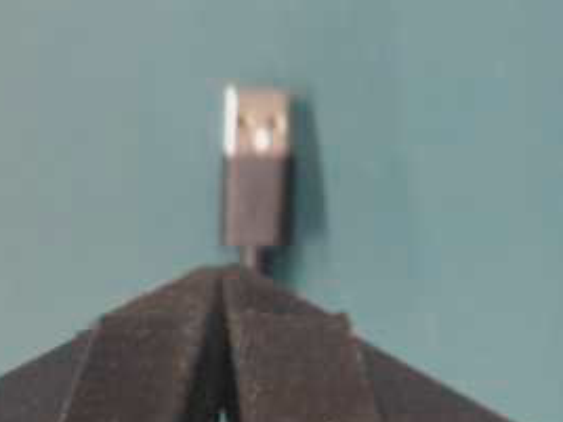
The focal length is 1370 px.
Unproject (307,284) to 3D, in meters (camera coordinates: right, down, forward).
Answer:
(0.005, 0.014, 0.261)

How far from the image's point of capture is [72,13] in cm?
26.6

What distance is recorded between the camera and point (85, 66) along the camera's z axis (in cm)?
26.5

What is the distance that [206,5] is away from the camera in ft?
0.870

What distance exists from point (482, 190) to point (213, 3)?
0.063 metres

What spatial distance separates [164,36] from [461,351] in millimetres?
82

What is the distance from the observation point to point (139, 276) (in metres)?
0.262

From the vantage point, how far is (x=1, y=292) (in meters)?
0.264

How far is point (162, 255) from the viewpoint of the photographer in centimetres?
26.2

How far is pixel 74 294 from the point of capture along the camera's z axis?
0.862 feet

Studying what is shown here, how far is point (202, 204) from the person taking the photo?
0.861 ft

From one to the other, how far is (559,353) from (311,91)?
0.068 m

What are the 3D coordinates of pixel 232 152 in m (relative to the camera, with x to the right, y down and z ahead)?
(-0.009, -0.011, 0.256)

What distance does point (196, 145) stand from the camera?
10.34 inches

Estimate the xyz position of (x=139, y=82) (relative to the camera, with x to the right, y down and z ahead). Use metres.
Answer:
(-0.027, -0.025, 0.264)

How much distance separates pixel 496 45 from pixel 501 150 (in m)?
0.020

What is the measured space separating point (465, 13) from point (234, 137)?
0.050 meters

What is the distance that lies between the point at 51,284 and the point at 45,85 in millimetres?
39
